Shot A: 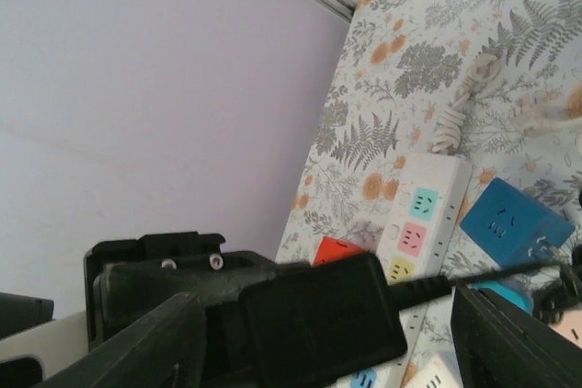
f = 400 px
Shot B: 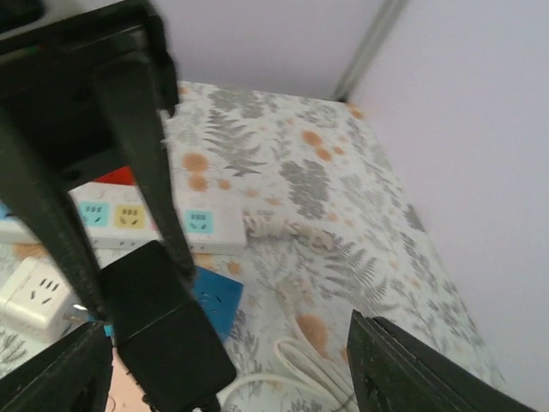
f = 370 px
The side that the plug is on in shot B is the left.
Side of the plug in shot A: right.
